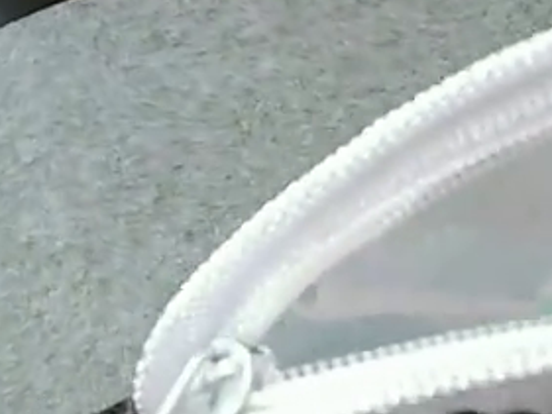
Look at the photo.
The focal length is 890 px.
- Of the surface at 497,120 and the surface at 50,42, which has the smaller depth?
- Pretty sure it's the surface at 497,120.
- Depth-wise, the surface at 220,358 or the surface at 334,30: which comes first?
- The surface at 220,358.
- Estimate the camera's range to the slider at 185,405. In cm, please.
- Its depth is about 10.9cm.
